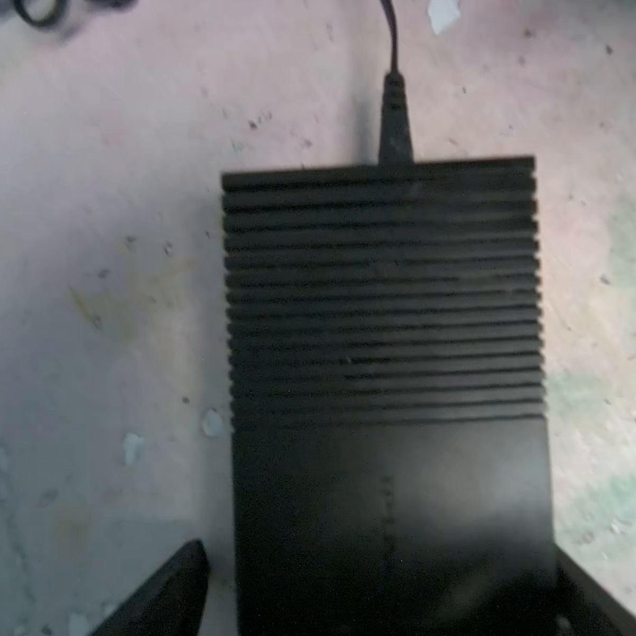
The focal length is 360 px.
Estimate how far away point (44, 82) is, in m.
0.105
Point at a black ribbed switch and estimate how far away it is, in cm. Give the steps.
Location: (382, 308)
Edge pixels: (232, 406), (543, 395)
Apparent size = sqrt((543 - 232)**2 + (406 - 395)**2) = 311 px
Physical size ~ 6.3 cm
Distance from the camera = focal length * physical size / apparent size = 360 * 6.3 / 311 = 7.3 cm
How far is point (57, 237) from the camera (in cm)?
10.3
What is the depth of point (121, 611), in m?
0.069
